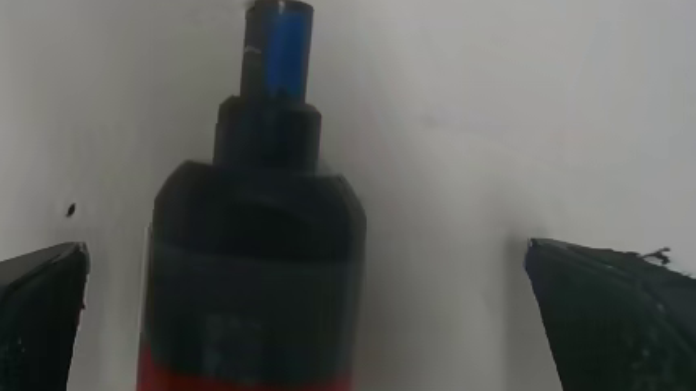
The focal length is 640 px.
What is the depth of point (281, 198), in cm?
8.6
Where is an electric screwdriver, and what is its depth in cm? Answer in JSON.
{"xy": [247, 357], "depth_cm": 8.5}
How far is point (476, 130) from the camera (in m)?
0.108
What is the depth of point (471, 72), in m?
0.107
